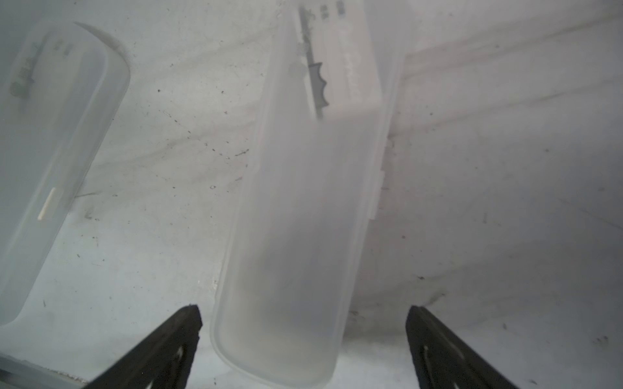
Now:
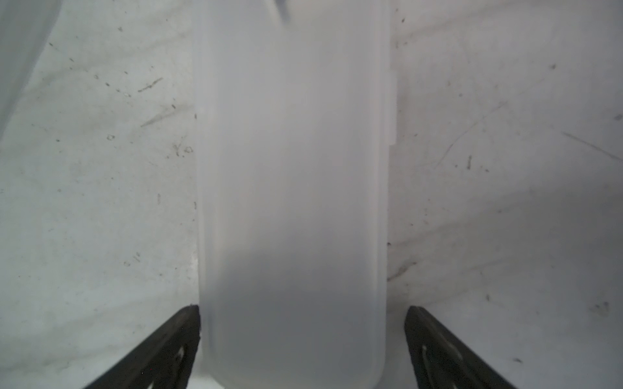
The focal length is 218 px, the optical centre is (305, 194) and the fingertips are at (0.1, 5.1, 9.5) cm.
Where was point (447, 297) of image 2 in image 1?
[470, 324]
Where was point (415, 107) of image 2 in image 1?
[441, 175]
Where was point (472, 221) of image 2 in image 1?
[489, 263]
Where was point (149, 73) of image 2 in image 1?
[244, 143]
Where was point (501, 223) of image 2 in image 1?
[512, 266]
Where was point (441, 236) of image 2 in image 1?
[463, 274]
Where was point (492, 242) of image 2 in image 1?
[506, 282]
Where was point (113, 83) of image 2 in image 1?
[217, 149]
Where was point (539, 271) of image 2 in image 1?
[545, 307]
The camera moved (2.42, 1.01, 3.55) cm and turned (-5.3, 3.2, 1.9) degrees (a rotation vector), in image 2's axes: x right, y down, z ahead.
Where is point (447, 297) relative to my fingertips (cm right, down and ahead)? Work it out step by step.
In image 1: (470, 324)
Lens distortion: small
Corrected for the turn = (470, 324) rotated by (5.3, -3.2, -1.9) degrees = (448, 289)
Shift in y = 289 - 297 = -8 px, too small to triangulate
Estimated depth ~ 9.6 cm
Right of the camera ~ 6.3 cm
Down from the camera ~ 4.3 cm
From the fingertips = (right, down, depth) - fingertips = (6.3, 4.3, 9.6) - (0.1, 5.1, 9.5) = (6.2, -0.8, 0.1) cm
Between the fingers? no
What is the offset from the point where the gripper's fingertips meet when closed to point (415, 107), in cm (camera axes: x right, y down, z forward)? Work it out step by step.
In image 1: (441, 175)
Lens distortion: small, but non-square pixels can throw off triangulation
Estimated depth ~ 9.4 cm
Right of the camera ~ 4.8 cm
Down from the camera ~ -3.5 cm
From the fingertips = (right, down, depth) - fingertips = (4.8, -3.5, 9.4) - (0.1, 5.1, 9.5) = (4.7, -8.6, -0.1) cm
Between the fingers? no
